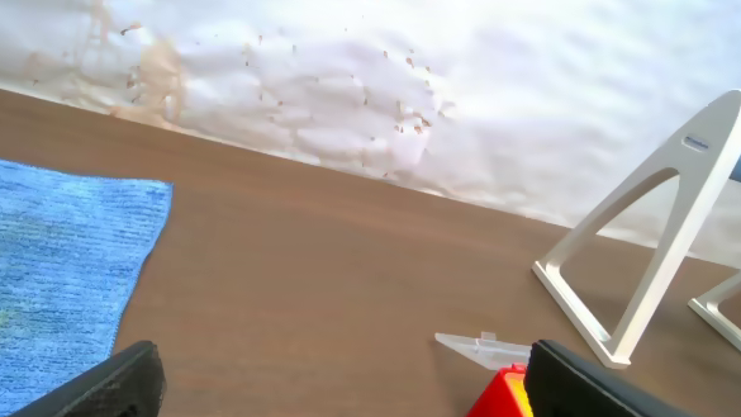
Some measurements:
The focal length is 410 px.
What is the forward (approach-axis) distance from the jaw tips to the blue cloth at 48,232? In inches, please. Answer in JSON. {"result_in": 8.0}
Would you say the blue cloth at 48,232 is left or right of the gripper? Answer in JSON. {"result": "left"}
